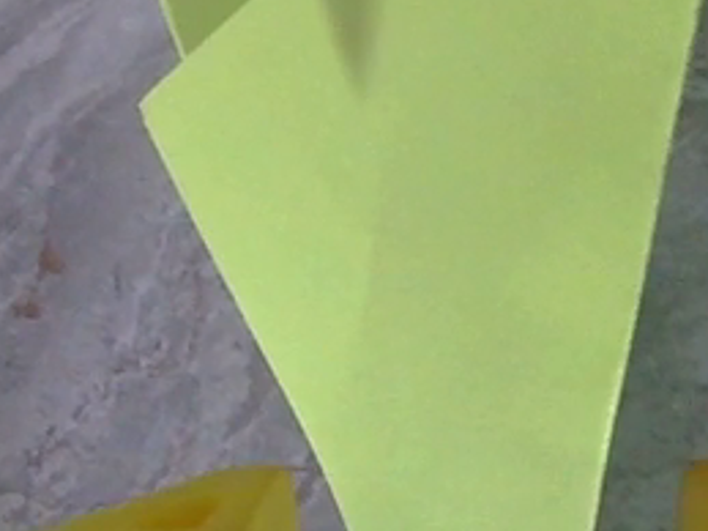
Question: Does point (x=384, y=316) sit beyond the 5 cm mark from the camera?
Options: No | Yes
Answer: Yes

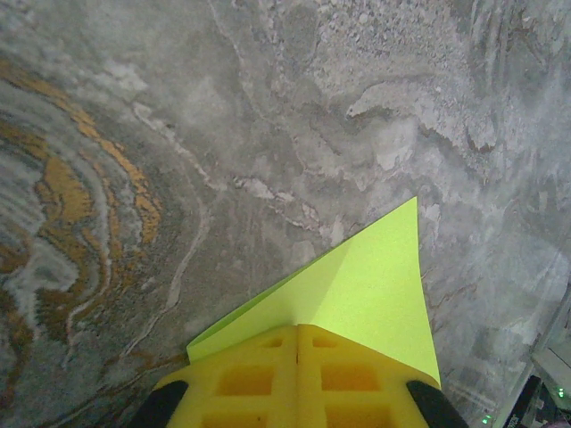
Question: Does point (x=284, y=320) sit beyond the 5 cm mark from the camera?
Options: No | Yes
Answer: Yes

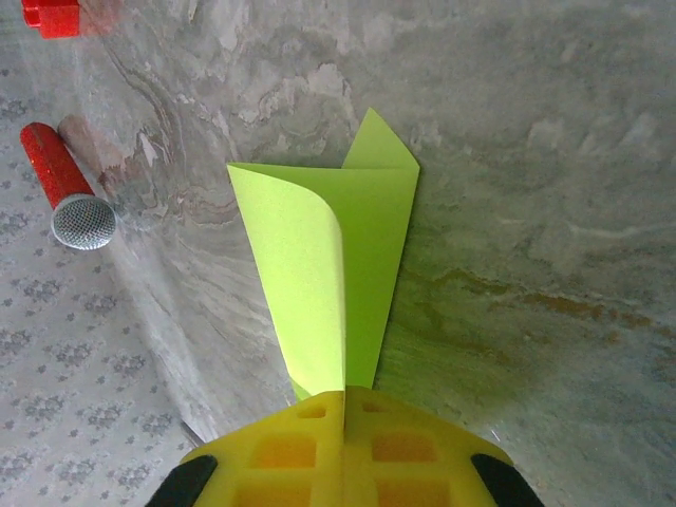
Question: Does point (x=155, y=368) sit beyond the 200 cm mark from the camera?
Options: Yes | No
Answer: No

